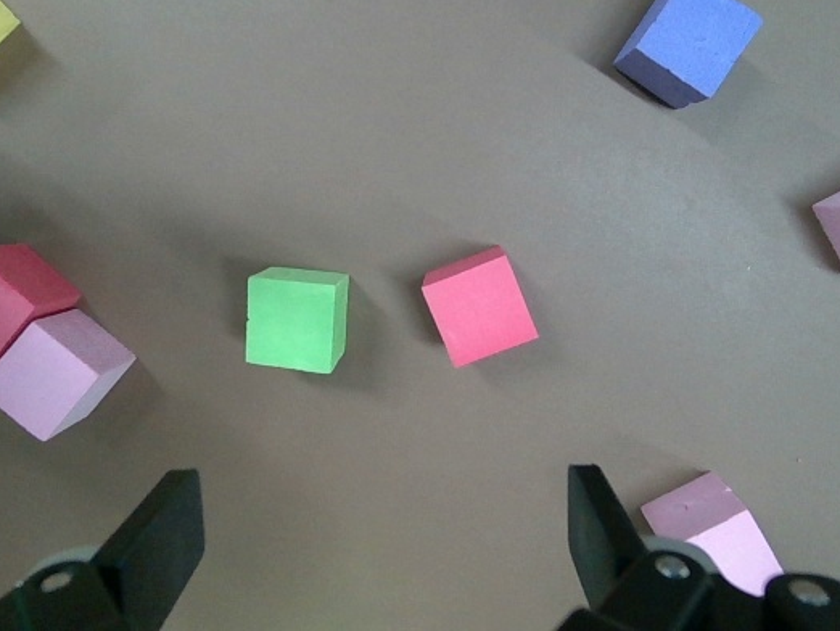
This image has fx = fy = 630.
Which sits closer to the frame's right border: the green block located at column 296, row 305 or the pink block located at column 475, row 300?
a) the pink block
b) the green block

a

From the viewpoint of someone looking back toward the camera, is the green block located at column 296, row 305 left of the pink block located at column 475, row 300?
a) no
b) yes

a

